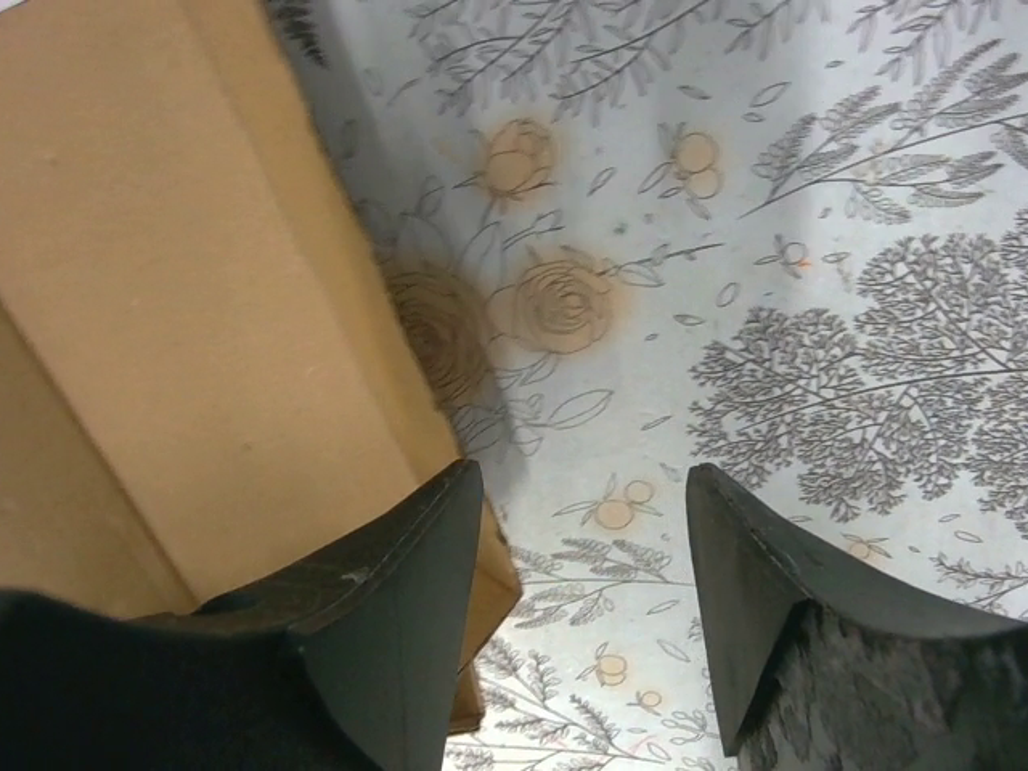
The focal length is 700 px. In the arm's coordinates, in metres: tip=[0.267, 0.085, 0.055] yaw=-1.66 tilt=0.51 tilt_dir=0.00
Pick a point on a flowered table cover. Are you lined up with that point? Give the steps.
Flowered table cover: pixel (828, 244)
Going straight down, the gripper lands at: (593, 389)
Error right in the picture: about 0.062 m
Error up in the picture: about 0.042 m
Picture right, in the arm's axes = (cos(yaw), sin(yaw)) = (cos(-1.66), sin(-1.66)) = (-0.089, -0.996)
Picture up, in the arm's axes = (-sin(yaw), cos(yaw)) = (0.996, -0.089)
Move = error right * picture right + error up * picture up = 0.062 * (-0.089, -0.996) + 0.042 * (0.996, -0.089) = (0.036, -0.065) m
New position = tip + move = (0.267, 0.085) + (0.036, -0.065) = (0.303, 0.020) m
Length of the move = sqrt(0.036^2 + (-0.065)^2) = 0.074 m
Lined up (within 0.02 m)? 0.074 >= 0.02, so no
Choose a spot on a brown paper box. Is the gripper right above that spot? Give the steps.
Brown paper box: pixel (171, 418)
Going straight down, the gripper lands at: (593, 389)
Error right in the picture: about -0.126 m
Error up in the picture: about -0.008 m
Picture right, in the arm's axes = (cos(yaw), sin(yaw)) = (cos(-1.66), sin(-1.66)) = (-0.089, -0.996)
Picture up, in the arm's axes = (-sin(yaw), cos(yaw)) = (0.996, -0.089)
Move = error right * picture right + error up * picture up = -0.126 * (-0.089, -0.996) + (-0.008) * (0.996, -0.089) = (0.003, 0.126) m
New position = tip + move = (0.267, 0.085) + (0.003, 0.126) = (0.270, 0.211) m
Length of the move = sqrt(0.003^2 + 0.126^2) = 0.126 m
Lined up (within 0.02 m)? 0.126 >= 0.02, so no
